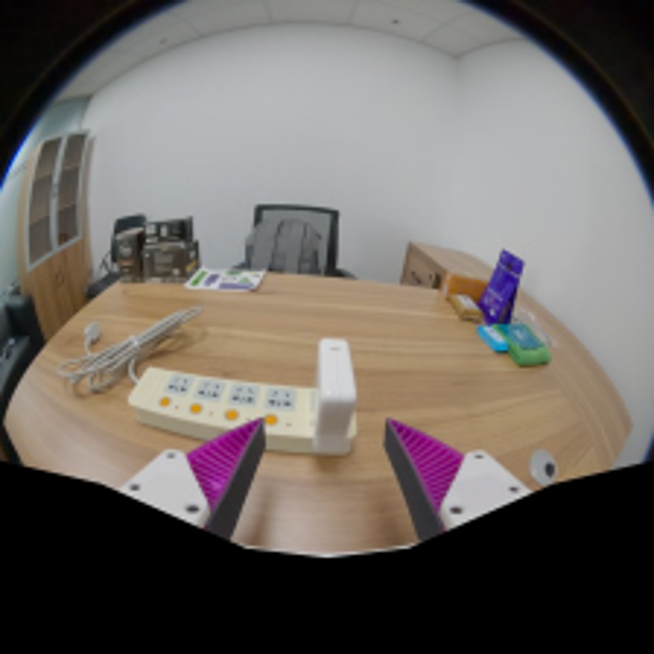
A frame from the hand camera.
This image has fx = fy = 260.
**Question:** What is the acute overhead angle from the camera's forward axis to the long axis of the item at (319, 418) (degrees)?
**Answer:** Around 90°.

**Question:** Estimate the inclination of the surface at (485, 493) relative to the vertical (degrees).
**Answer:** Around 58°.

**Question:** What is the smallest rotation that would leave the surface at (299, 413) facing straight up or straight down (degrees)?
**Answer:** Around 2°.

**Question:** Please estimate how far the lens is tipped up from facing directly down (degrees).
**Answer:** Around 59°.

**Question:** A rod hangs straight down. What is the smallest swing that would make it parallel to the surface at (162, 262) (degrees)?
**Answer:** Around 4°.

